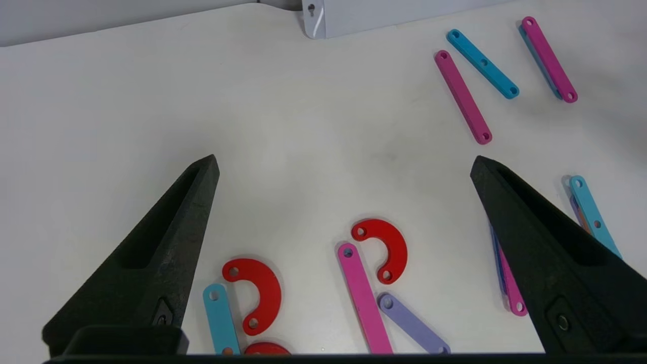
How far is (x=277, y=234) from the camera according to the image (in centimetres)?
32.7

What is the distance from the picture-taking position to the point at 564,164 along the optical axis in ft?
1.307

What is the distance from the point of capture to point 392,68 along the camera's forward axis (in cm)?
39.9

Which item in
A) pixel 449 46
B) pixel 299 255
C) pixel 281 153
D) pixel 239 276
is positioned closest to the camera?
pixel 239 276

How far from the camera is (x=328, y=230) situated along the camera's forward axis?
0.335m

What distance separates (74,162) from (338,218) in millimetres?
268

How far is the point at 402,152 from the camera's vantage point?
1.217 feet

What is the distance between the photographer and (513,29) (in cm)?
44.5

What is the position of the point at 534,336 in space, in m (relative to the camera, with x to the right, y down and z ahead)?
(0.225, 0.165, 0.339)

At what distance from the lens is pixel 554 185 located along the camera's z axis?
0.389m

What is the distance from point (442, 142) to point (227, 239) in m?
0.263

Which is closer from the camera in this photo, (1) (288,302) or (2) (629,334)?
(2) (629,334)

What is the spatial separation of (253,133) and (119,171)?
138 millimetres

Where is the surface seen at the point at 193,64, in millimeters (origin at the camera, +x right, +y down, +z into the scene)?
(-141, -128, 363)

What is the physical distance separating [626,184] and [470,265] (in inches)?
9.60

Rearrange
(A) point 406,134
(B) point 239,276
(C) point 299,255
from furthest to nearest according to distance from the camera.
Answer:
(A) point 406,134
(C) point 299,255
(B) point 239,276

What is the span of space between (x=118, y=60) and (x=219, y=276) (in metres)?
0.258

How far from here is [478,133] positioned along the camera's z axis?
38.5 cm

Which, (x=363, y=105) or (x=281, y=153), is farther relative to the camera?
(x=363, y=105)

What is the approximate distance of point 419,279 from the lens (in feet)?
1.104

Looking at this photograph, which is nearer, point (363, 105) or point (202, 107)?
point (202, 107)

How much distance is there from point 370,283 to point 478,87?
0.279 m

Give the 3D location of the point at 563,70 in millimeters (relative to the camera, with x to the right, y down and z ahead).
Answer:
(331, -148, 438)
